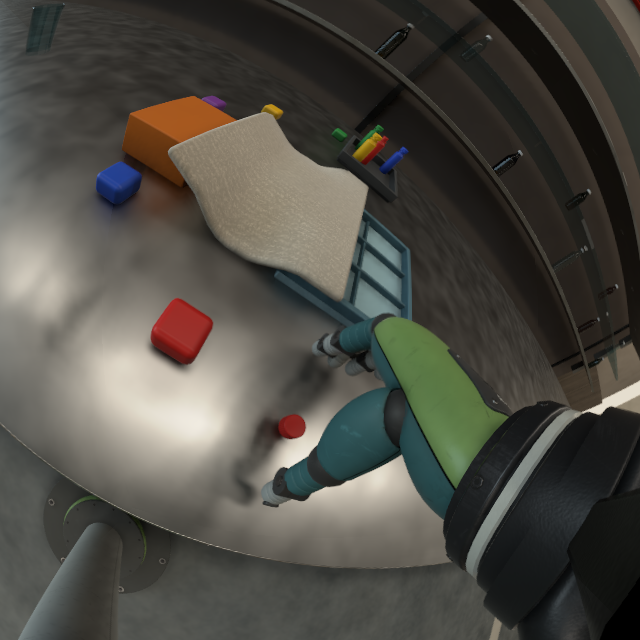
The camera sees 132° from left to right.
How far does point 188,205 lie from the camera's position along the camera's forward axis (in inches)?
8.94

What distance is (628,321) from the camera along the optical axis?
1.81 m

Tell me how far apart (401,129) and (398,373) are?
1.92 m

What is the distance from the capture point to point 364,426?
93 millimetres

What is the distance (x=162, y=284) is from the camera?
18.2cm

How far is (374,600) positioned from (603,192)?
10.173 ft

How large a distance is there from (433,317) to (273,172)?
1.042 ft

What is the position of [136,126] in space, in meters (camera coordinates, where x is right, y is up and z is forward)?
(-0.172, 0.181, 0.175)

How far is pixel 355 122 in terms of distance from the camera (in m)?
1.49

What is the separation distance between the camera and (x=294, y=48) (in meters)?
1.15

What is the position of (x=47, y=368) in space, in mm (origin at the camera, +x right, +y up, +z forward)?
(-163, -29, 107)

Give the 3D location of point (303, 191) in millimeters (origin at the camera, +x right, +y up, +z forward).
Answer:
(-18, 143, 286)

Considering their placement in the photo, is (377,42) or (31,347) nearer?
(31,347)

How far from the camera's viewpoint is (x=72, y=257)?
141 millimetres

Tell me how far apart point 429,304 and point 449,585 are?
258.5cm

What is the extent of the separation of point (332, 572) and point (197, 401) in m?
1.58

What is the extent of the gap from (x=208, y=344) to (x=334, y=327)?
12.7 centimetres

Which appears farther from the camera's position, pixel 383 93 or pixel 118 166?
pixel 383 93

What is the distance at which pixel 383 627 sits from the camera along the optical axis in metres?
0.95

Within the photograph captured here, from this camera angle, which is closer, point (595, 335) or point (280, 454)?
point (280, 454)

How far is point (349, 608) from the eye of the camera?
3.142ft

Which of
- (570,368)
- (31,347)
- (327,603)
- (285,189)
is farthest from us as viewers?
(570,368)

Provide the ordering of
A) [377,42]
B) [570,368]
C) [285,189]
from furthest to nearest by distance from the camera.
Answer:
[570,368], [377,42], [285,189]
